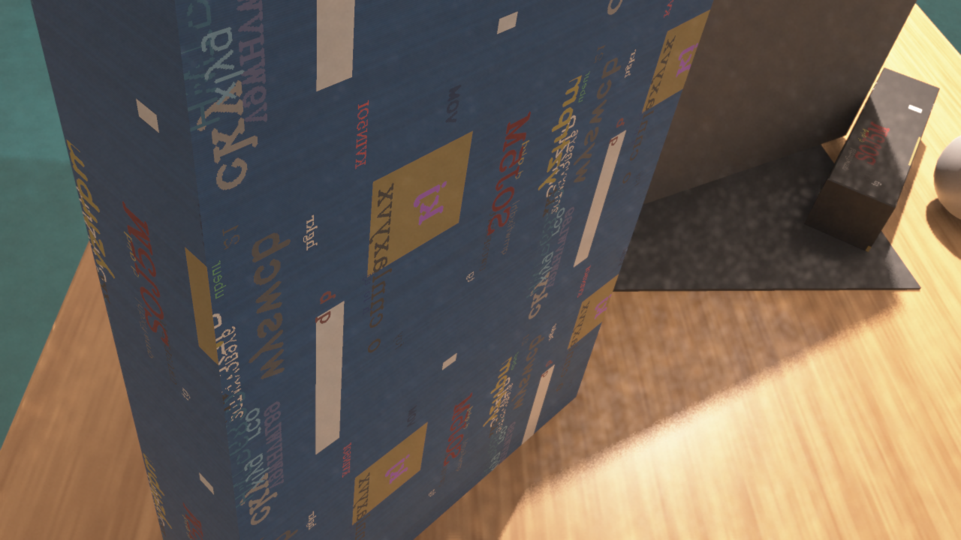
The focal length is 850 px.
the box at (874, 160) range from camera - 56.0 cm
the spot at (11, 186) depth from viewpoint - 176.2 cm
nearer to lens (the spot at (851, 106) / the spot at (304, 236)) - the spot at (304, 236)
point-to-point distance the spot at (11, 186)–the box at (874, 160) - 172.2 cm
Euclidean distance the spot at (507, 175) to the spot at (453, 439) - 13.1 cm
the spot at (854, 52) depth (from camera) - 57.7 cm
